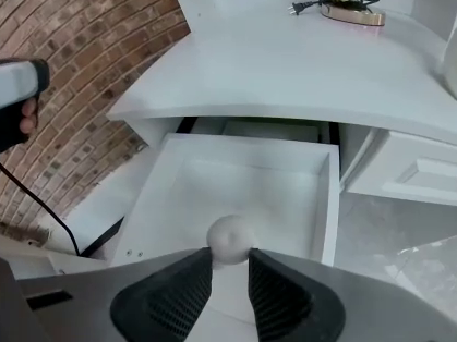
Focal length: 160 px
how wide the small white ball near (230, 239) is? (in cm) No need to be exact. Around 3 cm across.
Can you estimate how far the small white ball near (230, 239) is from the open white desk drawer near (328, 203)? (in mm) It's about 158 mm.
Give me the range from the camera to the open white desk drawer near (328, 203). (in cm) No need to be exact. The open white desk drawer near (328, 203) sits about 20 cm away.
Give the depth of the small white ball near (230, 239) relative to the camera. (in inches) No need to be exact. I'd say 4 in.
